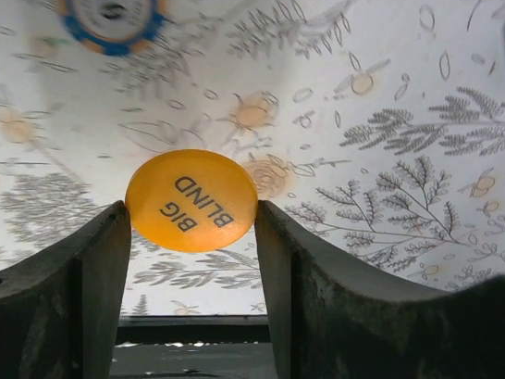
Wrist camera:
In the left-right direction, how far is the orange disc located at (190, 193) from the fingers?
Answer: left 1 millimetre
